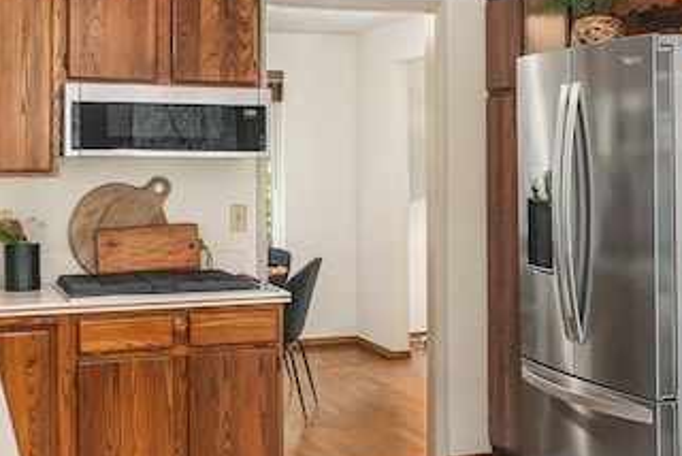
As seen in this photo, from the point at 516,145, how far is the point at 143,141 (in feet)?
4.93

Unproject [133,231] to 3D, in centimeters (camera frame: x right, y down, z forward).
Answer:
(-84, 1, 454)

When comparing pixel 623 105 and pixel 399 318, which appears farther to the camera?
pixel 399 318

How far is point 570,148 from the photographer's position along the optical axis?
379 cm

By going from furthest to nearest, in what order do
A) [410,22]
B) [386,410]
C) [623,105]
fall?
1. [410,22]
2. [386,410]
3. [623,105]

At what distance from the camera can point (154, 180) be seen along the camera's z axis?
466 centimetres

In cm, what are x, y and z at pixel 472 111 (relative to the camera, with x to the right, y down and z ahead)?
(59, -52, 503)

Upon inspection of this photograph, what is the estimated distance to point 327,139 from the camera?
842cm

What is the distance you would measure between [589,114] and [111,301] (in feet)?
5.84

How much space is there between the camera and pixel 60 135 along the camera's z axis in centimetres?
426

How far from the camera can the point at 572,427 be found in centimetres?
391

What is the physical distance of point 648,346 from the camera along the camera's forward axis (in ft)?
11.3

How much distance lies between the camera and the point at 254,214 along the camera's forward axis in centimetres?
482

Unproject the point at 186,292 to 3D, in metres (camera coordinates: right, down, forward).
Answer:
(-0.57, 0.24, 4.13)

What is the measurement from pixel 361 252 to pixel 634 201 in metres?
5.05

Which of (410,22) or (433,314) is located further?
(410,22)

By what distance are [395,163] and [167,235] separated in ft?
11.8

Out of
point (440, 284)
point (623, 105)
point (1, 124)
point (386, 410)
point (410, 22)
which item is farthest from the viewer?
point (410, 22)

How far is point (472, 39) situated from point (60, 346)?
7.47 ft

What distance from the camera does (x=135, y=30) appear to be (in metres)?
4.30

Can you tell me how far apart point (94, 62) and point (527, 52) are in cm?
174

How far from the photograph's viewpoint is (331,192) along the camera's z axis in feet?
27.7
